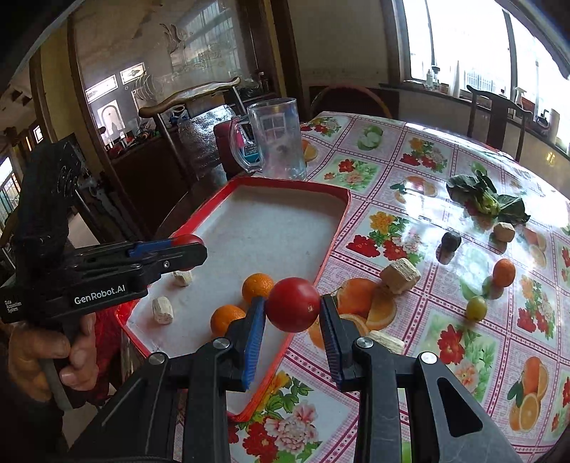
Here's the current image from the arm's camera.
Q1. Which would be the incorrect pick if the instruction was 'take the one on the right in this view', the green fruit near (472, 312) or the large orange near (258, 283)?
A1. the large orange

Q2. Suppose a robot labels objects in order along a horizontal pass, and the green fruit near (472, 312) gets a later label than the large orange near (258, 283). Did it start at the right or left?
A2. left

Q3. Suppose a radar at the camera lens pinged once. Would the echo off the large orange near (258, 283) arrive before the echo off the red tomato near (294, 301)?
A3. no

